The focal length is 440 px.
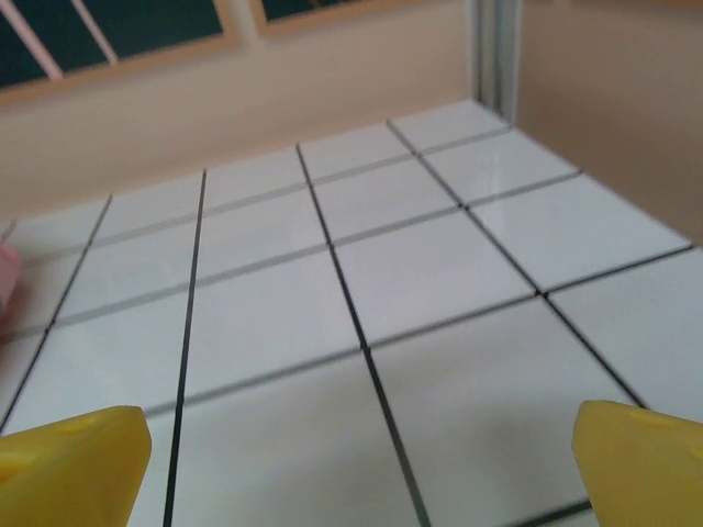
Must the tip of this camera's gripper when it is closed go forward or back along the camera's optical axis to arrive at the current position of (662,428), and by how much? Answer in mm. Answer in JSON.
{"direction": "back", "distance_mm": 18}

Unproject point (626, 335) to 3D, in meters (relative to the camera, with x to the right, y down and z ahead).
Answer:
(0.131, 0.032, 0.205)

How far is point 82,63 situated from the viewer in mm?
408

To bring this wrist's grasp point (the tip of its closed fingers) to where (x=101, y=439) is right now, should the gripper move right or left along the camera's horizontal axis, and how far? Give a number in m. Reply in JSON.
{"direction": "left", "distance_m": 0.048}

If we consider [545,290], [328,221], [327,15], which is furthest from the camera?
[327,15]

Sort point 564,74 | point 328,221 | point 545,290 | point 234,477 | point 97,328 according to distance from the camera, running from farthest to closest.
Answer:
point 564,74, point 328,221, point 97,328, point 545,290, point 234,477

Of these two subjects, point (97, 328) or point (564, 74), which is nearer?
point (97, 328)

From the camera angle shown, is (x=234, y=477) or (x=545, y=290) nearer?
(x=234, y=477)

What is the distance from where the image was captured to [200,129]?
0.461m

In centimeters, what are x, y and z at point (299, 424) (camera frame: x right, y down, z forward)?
(-2.4, 7.2, 20.0)

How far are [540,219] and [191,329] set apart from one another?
0.235 meters

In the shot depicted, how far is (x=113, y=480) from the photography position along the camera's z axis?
3.23 inches

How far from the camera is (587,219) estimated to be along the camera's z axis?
0.277m

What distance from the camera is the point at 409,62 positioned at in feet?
1.536

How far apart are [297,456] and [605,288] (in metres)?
0.179

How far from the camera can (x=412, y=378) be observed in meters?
0.209

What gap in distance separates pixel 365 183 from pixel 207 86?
20.9 cm

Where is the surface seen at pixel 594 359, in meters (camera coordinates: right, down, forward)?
(0.112, 0.042, 0.198)

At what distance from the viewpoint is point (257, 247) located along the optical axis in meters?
0.322

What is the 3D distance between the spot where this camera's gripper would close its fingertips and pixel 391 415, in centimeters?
10.8

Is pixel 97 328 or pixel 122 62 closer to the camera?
pixel 97 328

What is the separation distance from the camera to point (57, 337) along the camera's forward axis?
283 millimetres

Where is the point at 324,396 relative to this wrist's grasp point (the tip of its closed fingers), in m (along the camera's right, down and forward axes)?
(-0.015, 0.028, 0.116)

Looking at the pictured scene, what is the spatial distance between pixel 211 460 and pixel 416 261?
0.160 meters

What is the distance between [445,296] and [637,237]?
122mm

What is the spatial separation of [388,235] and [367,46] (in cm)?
25.7

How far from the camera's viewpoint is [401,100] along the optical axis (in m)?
0.487
